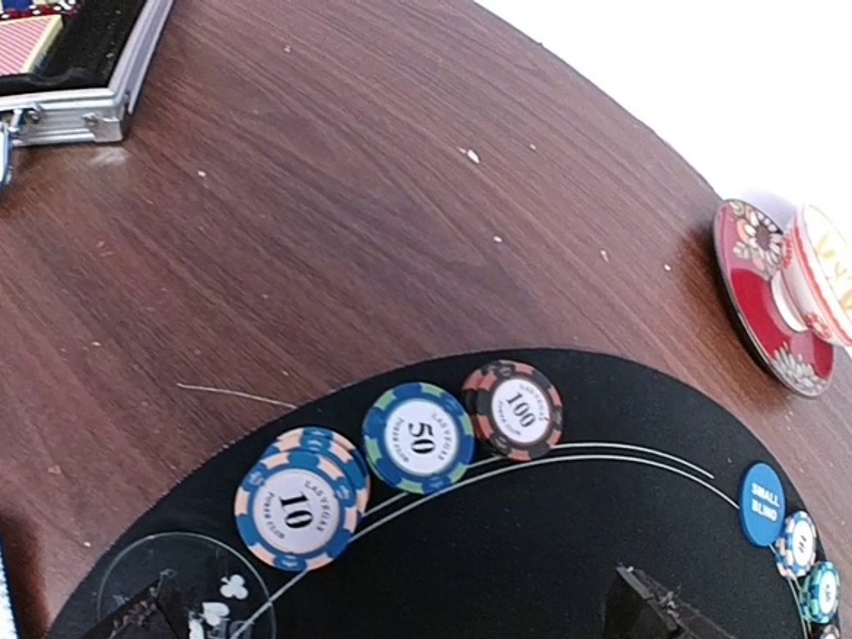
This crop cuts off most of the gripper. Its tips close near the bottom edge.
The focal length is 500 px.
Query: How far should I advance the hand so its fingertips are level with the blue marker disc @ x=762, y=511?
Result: 10.0 cm
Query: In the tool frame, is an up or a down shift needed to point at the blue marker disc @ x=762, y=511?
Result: down
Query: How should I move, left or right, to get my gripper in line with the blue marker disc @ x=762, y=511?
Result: right
